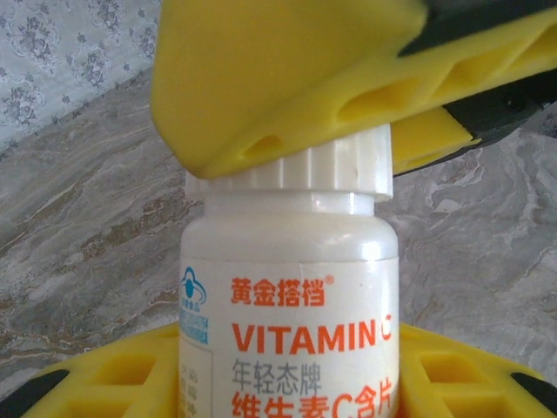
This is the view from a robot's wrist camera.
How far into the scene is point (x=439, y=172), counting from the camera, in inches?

About 17 in

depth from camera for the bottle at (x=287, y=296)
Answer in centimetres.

About 5 cm

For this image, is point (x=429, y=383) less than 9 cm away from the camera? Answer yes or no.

Yes

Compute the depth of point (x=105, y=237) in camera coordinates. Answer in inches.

About 14 in

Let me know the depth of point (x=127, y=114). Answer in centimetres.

About 49 cm

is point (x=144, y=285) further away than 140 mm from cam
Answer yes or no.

Yes

